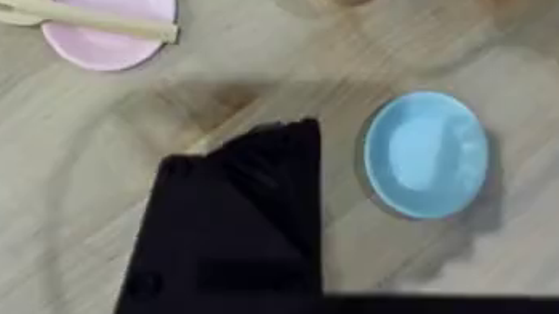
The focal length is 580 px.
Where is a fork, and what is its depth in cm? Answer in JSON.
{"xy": [71, 12], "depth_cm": 33.9}
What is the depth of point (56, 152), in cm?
34.7
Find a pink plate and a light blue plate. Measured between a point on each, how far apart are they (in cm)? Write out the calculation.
Pink plate: pixel (109, 0), depth ~ 35.5 cm
Light blue plate: pixel (425, 154), depth ~ 37.0 cm
Gap across the image ~ 21.7 cm
Depth gap = 37.0 - 35.5 = 1.5 cm
Total distance = sqrt(gap across the image**2 + depth gap**2) = sqrt(21.7**2 + 1.5**2) = 21.8 cm
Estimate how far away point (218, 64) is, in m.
0.363
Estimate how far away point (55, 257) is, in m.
0.341
